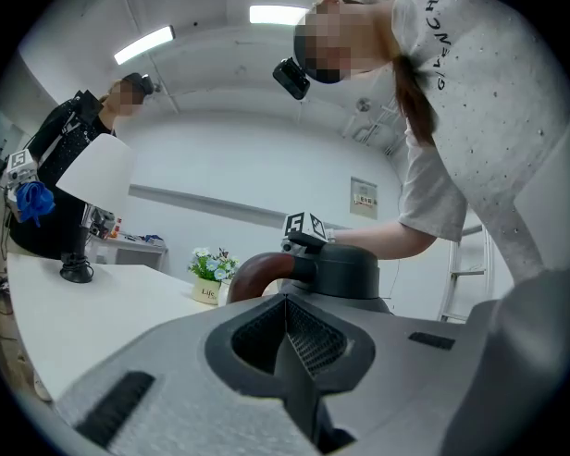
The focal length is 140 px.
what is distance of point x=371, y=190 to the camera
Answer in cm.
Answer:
187.8
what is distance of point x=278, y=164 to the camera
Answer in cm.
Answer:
176.6
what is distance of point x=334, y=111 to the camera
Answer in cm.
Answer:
170.4
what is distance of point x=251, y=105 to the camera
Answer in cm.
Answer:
180.2
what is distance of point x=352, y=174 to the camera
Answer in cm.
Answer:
188.3
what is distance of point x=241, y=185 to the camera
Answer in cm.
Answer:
165.5
